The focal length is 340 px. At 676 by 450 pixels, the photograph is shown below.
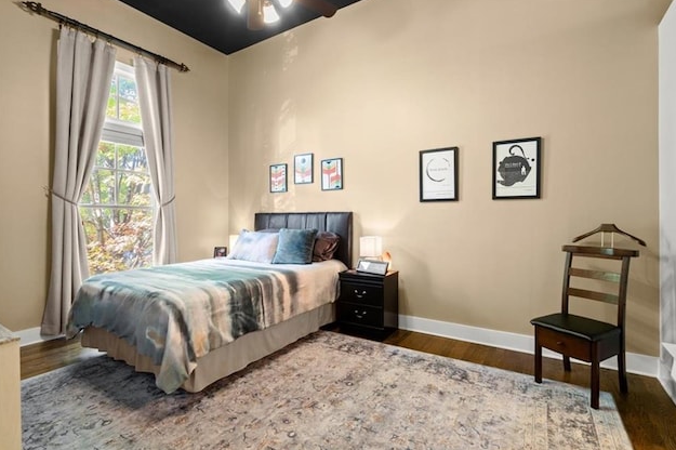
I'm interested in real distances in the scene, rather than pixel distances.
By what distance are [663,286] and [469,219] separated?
4.70 feet

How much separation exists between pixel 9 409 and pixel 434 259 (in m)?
3.08

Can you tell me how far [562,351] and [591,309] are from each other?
2.65 feet

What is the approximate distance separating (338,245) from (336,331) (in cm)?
95

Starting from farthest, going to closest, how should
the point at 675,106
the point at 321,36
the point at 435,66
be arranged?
the point at 321,36, the point at 435,66, the point at 675,106

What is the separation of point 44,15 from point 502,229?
4.76 m

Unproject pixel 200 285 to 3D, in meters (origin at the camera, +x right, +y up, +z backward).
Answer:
(-1.00, -0.44, -2.46)

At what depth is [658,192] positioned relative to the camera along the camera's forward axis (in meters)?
2.46

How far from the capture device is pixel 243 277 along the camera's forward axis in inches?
108

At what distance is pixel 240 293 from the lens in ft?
8.39

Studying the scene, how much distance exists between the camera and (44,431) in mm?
1855

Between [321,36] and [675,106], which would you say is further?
[321,36]

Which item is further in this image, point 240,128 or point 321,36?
point 240,128

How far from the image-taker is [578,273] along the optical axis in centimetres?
248

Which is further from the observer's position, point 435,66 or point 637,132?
point 435,66

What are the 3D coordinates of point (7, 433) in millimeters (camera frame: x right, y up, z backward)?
(-1144, -719, -1177)

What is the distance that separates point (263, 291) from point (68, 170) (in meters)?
2.40

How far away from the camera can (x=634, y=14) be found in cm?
251

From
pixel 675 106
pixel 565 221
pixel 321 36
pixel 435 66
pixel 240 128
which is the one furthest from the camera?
pixel 240 128

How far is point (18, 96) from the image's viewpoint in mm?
3119

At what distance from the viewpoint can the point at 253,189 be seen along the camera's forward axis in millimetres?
4836

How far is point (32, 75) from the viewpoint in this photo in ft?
10.5

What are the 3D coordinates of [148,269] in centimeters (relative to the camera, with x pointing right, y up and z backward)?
(-173, -41, -311)
